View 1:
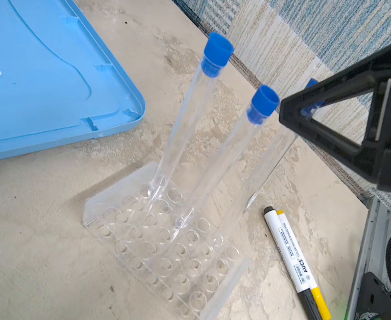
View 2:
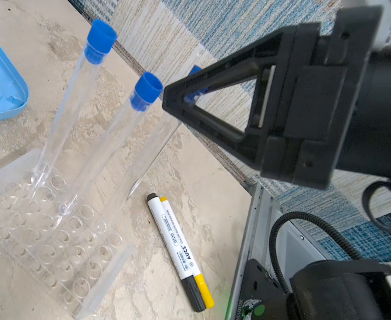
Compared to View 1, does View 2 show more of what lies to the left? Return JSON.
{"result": "no"}
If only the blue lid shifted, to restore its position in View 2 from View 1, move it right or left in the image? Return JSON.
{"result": "left"}
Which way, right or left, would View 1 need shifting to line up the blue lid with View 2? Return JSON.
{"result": "left"}
